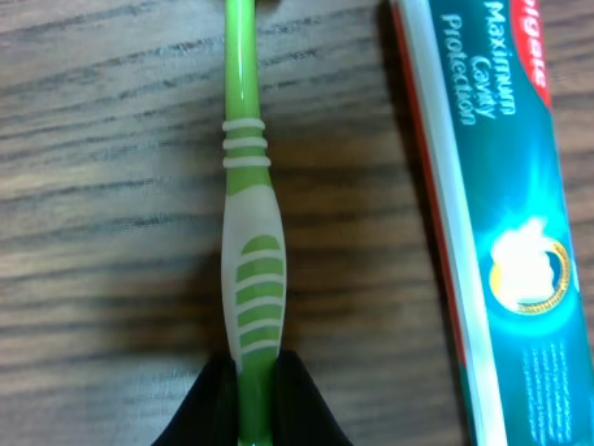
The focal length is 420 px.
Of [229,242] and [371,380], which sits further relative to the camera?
[371,380]

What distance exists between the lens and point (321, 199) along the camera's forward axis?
9.2cm

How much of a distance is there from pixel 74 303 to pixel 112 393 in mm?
24

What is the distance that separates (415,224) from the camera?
96mm

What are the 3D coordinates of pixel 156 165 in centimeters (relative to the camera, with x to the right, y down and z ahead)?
(-3.0, -1.2, 8.6)

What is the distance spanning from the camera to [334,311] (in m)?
0.099

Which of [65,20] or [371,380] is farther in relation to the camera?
[371,380]

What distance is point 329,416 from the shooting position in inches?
2.57

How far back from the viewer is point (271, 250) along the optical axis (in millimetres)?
84

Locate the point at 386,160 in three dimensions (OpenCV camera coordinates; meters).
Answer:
(0.019, -0.013, 0.092)

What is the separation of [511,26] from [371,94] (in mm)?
27

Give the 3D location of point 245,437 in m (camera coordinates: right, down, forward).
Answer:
(-0.010, 0.043, 0.083)

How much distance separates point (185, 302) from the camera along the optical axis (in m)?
0.094

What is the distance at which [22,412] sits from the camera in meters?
0.095

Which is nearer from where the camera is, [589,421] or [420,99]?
[420,99]

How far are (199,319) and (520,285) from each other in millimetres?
66

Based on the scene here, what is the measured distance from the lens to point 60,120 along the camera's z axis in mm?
81

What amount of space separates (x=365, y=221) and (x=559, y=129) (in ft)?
0.148

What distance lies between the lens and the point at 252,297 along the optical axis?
3.25 inches

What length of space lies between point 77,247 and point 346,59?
0.228 feet
